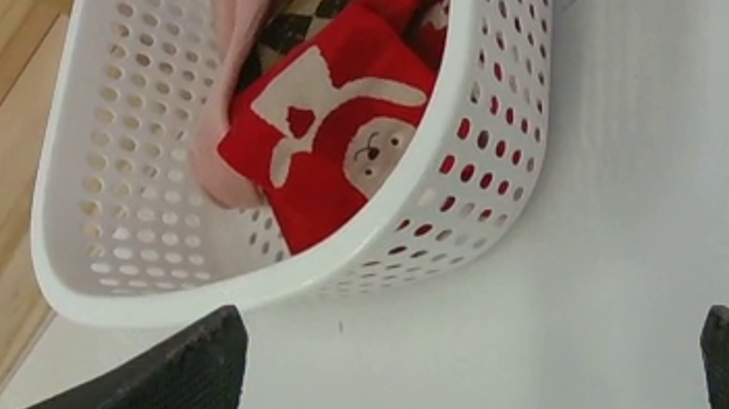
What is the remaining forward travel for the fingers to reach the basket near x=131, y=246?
Estimated 147 mm.

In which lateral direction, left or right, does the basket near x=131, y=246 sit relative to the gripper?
Left, as far as I can tell.

